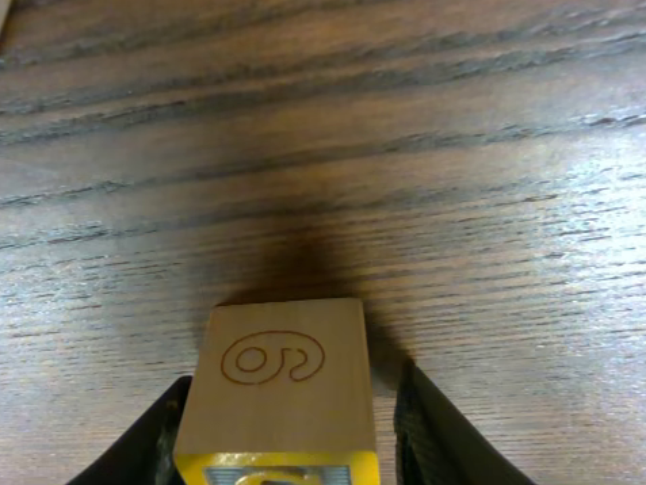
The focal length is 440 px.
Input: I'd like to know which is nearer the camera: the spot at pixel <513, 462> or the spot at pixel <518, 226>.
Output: The spot at pixel <518, 226>.
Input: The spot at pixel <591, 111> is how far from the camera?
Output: Approx. 64 mm.
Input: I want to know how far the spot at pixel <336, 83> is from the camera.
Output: Approx. 61 mm.
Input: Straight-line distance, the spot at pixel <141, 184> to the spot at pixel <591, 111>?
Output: Approx. 68 mm.
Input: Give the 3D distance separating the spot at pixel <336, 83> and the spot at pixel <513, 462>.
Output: Approx. 110 mm.
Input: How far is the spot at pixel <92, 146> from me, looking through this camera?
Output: Approx. 67 mm.
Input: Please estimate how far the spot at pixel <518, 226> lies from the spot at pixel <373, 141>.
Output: Approx. 29 mm.
